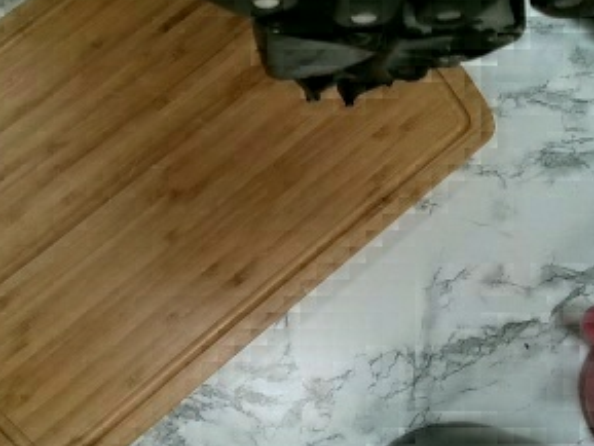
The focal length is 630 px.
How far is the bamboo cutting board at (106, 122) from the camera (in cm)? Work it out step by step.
Actual span ≈ 29.6 cm
Edge pixels: (13, 10), (273, 321)
Span in pixels = √((273 - 13)² + (321 - 10)²) = 405 px
Depth = focal length · actual span / span in pixels = 630 · 29.6 / 405 = 46.0 cm
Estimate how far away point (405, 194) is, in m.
0.433
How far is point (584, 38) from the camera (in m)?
0.469
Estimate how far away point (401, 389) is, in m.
0.426
